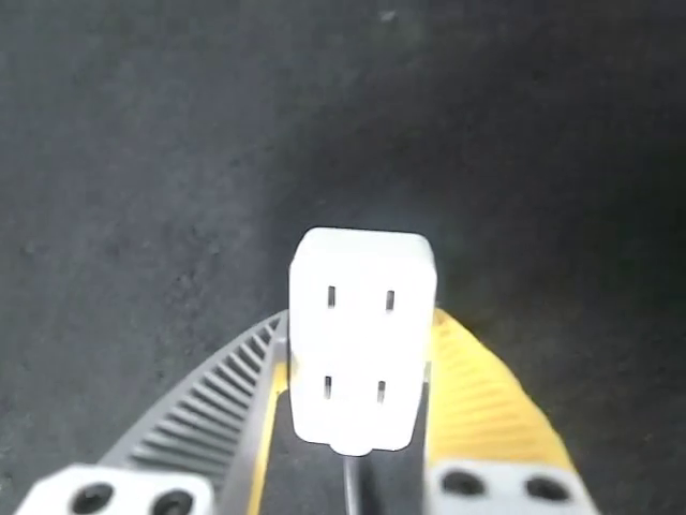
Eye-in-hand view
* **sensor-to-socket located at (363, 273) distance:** 10.2 centimeters
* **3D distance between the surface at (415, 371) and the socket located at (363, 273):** 2.7 centimeters
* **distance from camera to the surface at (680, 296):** 11.1 centimeters
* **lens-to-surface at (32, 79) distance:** 10.3 centimeters
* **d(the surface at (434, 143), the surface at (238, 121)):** 4.2 centimeters
